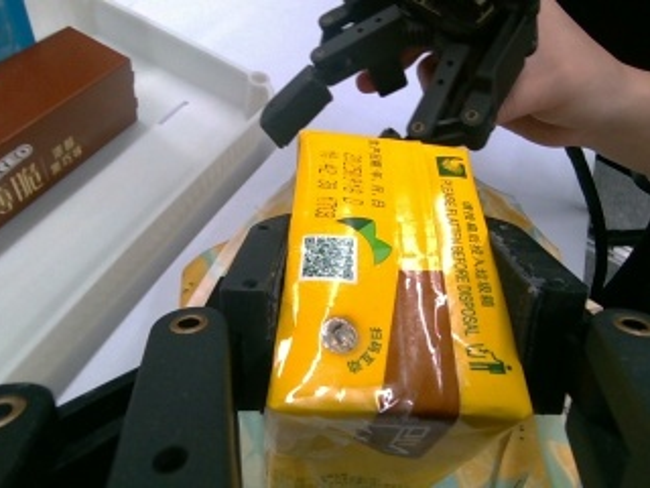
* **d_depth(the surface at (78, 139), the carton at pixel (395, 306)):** 7.9 in
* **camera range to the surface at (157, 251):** 10.8 in
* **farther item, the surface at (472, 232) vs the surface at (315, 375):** the surface at (472, 232)
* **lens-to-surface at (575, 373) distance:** 2.9 in
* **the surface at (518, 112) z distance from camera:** 8.7 in
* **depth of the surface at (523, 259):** 3.2 in
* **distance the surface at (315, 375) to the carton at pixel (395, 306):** 0.8 in
